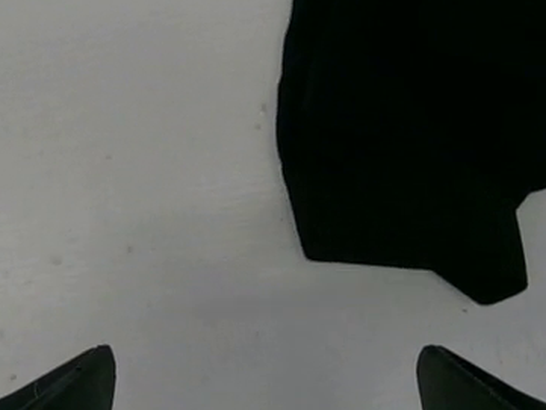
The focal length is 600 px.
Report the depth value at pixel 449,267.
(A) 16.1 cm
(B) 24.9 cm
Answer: B
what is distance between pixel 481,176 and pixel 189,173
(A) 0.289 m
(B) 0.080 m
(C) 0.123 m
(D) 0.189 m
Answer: C
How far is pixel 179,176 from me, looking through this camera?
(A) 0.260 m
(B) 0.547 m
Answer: A
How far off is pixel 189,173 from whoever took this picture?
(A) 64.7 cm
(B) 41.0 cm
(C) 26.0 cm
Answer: C
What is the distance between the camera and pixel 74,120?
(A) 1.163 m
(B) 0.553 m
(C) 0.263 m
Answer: C
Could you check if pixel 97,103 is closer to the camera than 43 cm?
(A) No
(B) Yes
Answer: B
